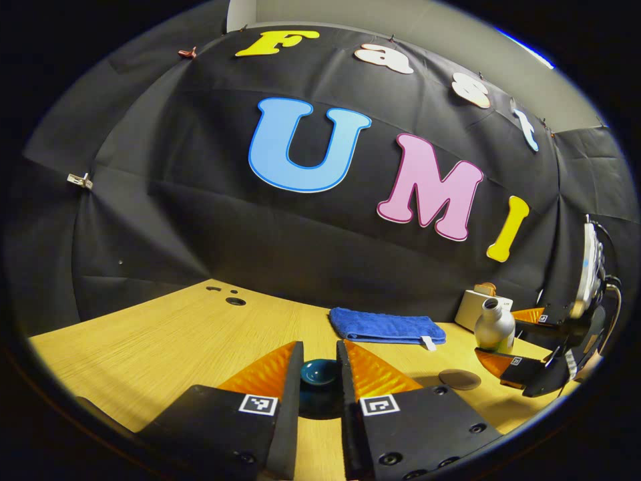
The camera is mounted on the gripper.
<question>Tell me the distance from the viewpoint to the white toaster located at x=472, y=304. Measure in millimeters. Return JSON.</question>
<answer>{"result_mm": 657}</answer>
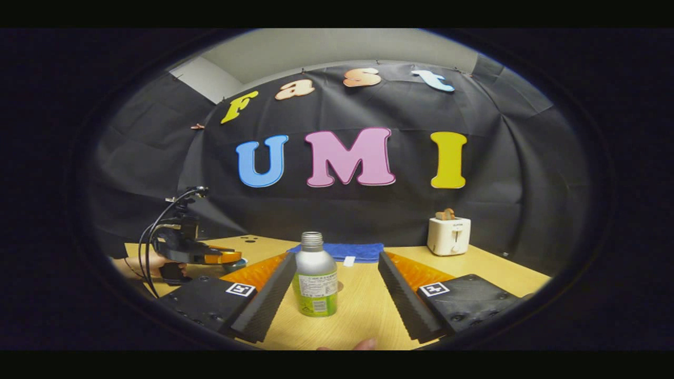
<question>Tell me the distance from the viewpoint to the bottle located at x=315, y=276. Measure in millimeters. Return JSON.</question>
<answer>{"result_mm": 185}</answer>
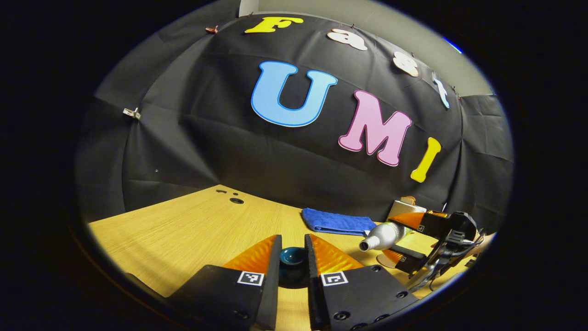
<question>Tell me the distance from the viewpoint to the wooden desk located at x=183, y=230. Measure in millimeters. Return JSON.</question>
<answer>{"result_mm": 211}</answer>
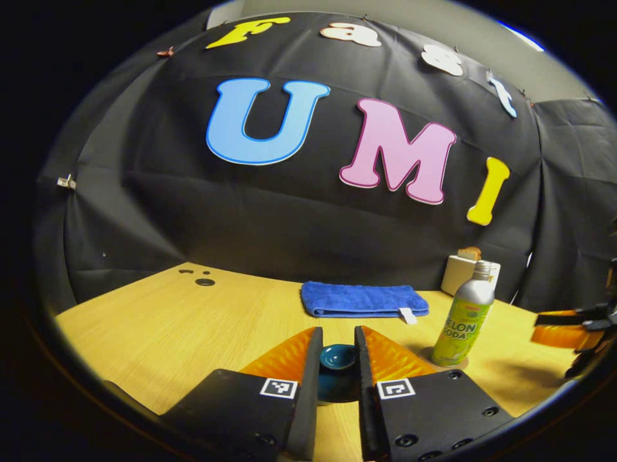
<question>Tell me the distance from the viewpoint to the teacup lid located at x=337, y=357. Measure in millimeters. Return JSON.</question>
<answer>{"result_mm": 102}</answer>
